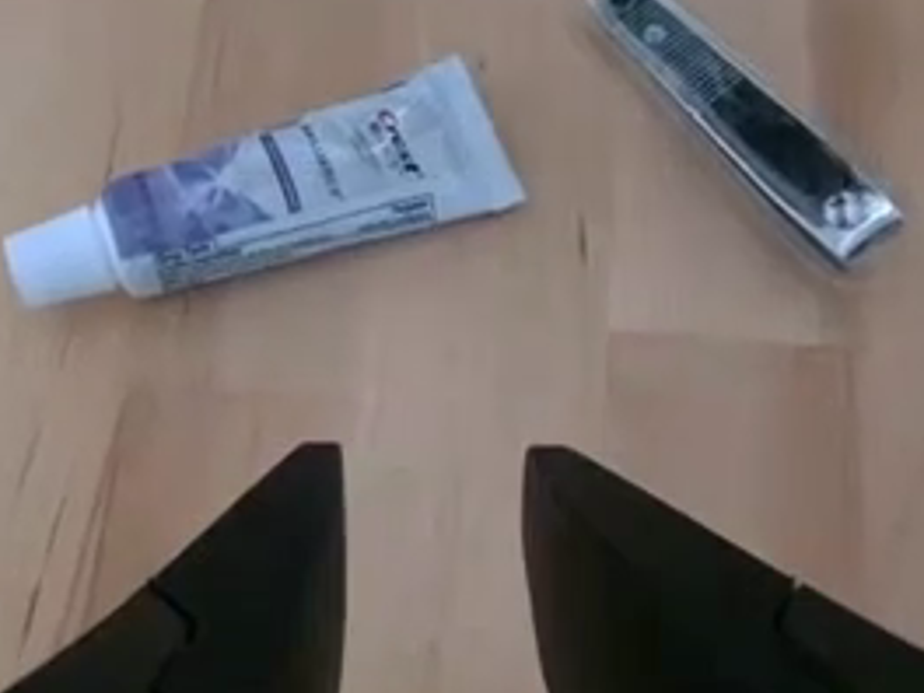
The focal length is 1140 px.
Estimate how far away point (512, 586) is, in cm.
20.4
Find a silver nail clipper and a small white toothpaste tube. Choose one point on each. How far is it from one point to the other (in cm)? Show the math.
Silver nail clipper: pixel (827, 197), depth ~ 21.2 cm
Small white toothpaste tube: pixel (383, 169), depth ~ 22.6 cm
Gap in the image plane ~ 8.3 cm
Depth gap = 22.6 - 21.2 = 1.4 cm
Distance = sqrt(gap in the image plane**2 + depth gap**2) = sqrt(8.3**2 + 1.4**2) = 8.4 cm
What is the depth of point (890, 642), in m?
0.067
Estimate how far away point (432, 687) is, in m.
0.198
